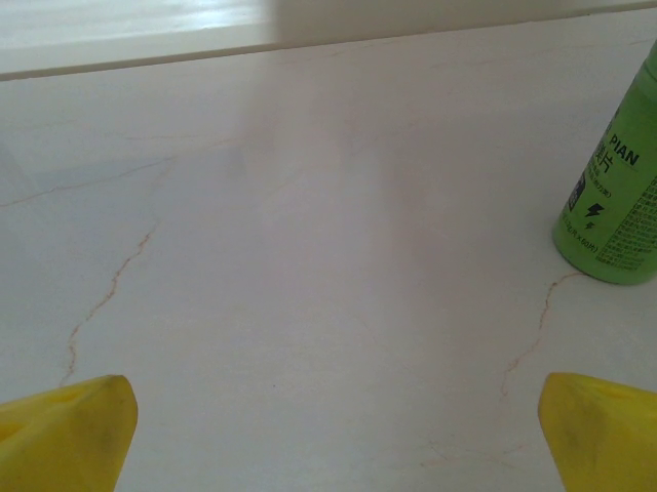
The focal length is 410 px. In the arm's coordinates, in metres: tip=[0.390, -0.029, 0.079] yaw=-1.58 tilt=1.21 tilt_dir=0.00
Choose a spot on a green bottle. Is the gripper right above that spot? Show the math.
Green bottle: pixel (606, 230)
Spot straight below the gripper: (342, 471)
Offset right in the image ~ 0.113 m
Offset up in the image ~ 0.081 m
Image right, in the arm's axes = (cos(yaw), sin(yaw)) = (cos(-1.58), sin(-1.58)) = (-0.009, -1.000)
Image up, in the arm's axes = (-sin(yaw), cos(yaw)) = (1.000, -0.009)
Move = offset right * image right + offset up * image up = 0.113 * (-0.009, -1.000) + 0.081 * (1.000, -0.009) = (0.080, -0.114) m
Goal = tip + move = (0.390, -0.029) + (0.080, -0.114) = (0.470, -0.143) m
Length of the move = sqrt(0.080**2 + (-0.114)**2) = 0.139 m
Lined up (within 0.02 m)? 0.139 >= 0.02, so no
